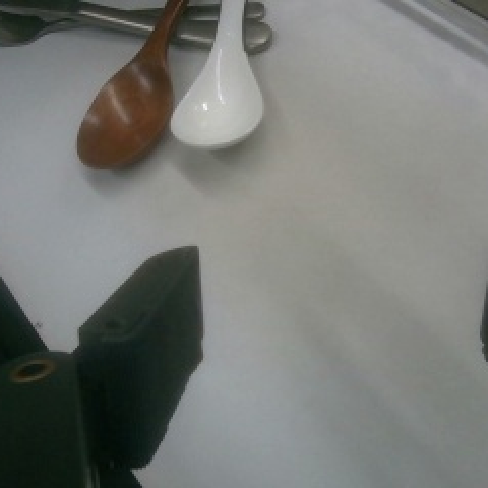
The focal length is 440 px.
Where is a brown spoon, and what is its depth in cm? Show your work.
Position in the image: (127, 116)
Endpoints: (120, 71), (171, 105)
Size in the image = √((171 − 120)² + (105 − 71)²) = 61 px
Physical size ≈ 3.0 cm
Depth = focal length × physical size / size in the image = 440 × 3.0 / 61 = 21.6 cm
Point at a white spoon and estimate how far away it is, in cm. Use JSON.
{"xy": [218, 116], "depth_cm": 20.6}
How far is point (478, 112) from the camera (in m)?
0.212
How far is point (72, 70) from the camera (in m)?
0.244
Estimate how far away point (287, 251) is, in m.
0.192
